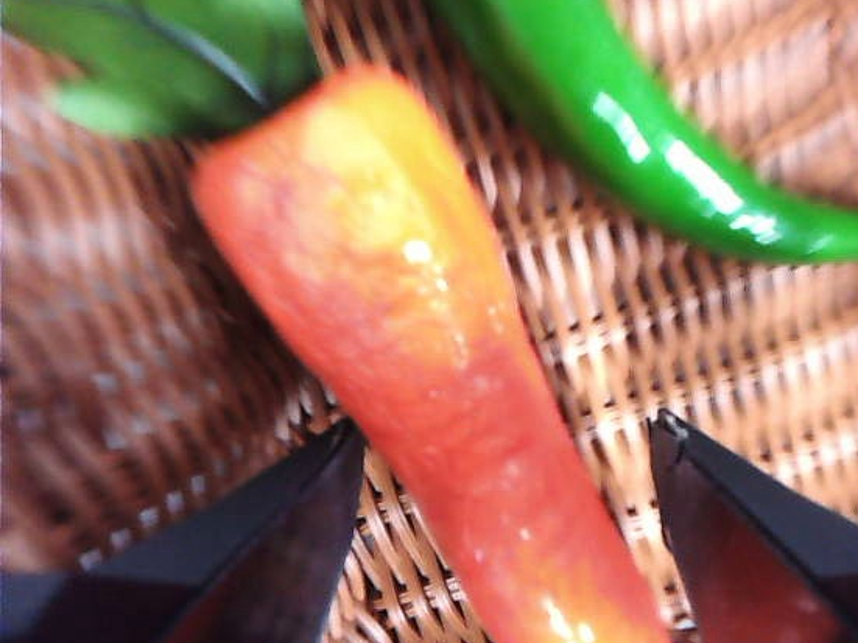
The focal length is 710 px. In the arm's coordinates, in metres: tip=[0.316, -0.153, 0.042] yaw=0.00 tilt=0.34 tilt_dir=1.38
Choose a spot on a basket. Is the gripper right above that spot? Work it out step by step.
Basket: at (748, 340)
Spot straight below the gripper: (503, 412)
Offset right in the image ≈ 0.055 m
Offset up in the image ≈ 0.015 m
Image right, in the arm's axes = (cos(yaw), sin(yaw)) = (cos(0.00), sin(0.00)) = (1.000, 0.000)
Image up, in the arm's axes = (-sin(yaw), cos(yaw)) = (0.000, 1.000)
Move = offset right * image right + offset up * image up = 0.055 * (1.000, 0.000) + 0.015 * (0.000, 1.000) = (0.055, 0.015) m
Target = tip + move = (0.316, -0.153) + (0.055, 0.015) = (0.371, -0.138) m
Length of the move = sqrt(0.055^2 + 0.015^2) = 0.057 m
Lined up (within 0.02 m)? 0.057 >= 0.02, so no
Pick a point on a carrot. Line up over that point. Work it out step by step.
Carrot: at (422, 369)
Spot straight below the gripper: (503, 412)
Offset right in the image ≈ -0.015 m
Offset up in the image ≈ 0.015 m
Image right, in the arm's axes = (cos(yaw), sin(yaw)) = (cos(0.00), sin(0.00)) = (1.000, 0.000)
Image up, in the arm's axes = (-sin(yaw), cos(yaw)) = (0.000, 1.000)
Move = offset right * image right + offset up * image up = -0.015 * (1.000, 0.000) + 0.015 * (0.000, 1.000) = (-0.015, 0.015) m
Target = tip + move = (0.316, -0.153) + (-0.015, 0.015) = (0.301, -0.138) m
Length of the move = sqrt((-0.015)^2 + 0.015^2) = 0.021 m
Lined up before the move (within 0.02 m)? 0.021 >= 0.02, so no
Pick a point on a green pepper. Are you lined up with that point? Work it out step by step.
Green pepper: at (623, 122)
Spot straight below the gripper: (503, 412)
Offset right in the image ≈ 0.020 m
Offset up in the image ≈ 0.057 m
Image right, in the arm's axes = (cos(yaw), sin(yaw)) = (cos(0.00), sin(0.00)) = (1.000, 0.000)
Image up, in the arm's axes = (-sin(yaw), cos(yaw)) = (0.000, 1.000)
Move = offset right * image right + offset up * image up = 0.020 * (1.000, 0.000) + 0.057 * (0.000, 1.000) = (0.020, 0.057) m
Target = tip + move = (0.316, -0.153) + (0.020, 0.057) = (0.336, -0.096) m
Length of the move = sqrt(0.020^2 + 0.057^2) = 0.060 m
Lined up (within 0.02 m)? 0.060 >= 0.02, so no
